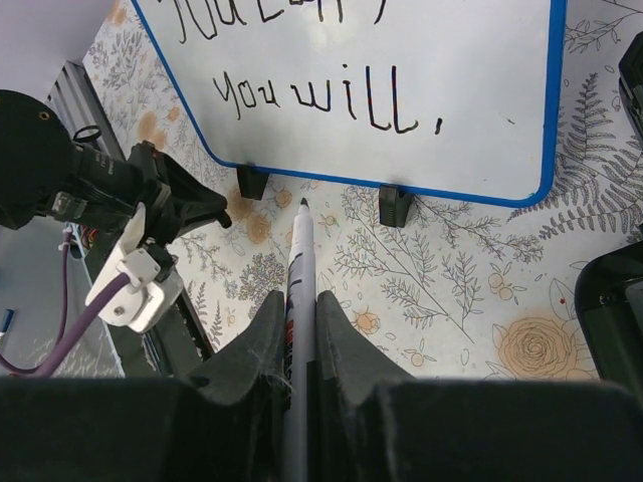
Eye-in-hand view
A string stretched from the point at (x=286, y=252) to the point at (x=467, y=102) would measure 206 millimeters.
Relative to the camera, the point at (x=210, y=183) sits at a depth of 465 millimeters.
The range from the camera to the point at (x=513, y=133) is 236 millimeters.
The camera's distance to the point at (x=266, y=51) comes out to 294 millimeters.
